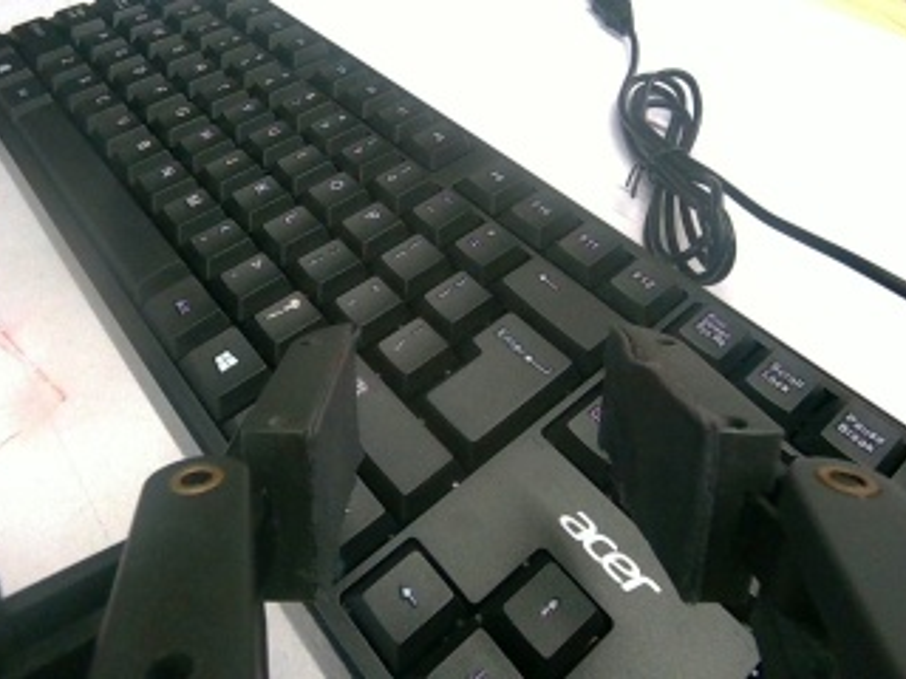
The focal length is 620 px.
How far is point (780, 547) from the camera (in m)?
0.07
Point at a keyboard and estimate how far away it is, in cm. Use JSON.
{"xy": [276, 205], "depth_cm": 18.6}
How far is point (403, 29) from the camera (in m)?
0.29
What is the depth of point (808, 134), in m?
0.25
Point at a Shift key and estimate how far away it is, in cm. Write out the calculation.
Pixel: (496, 394)
Edges: (467, 363), (527, 423)
Size in pixels = sqrt((527 - 467)^2 + (423 - 363)^2) = 85 px
Real size ≈ 2.0 cm
Distance from the camera = focal length * real size / size in pixels = 620 * 2.0 / 85 = 14.6 cm
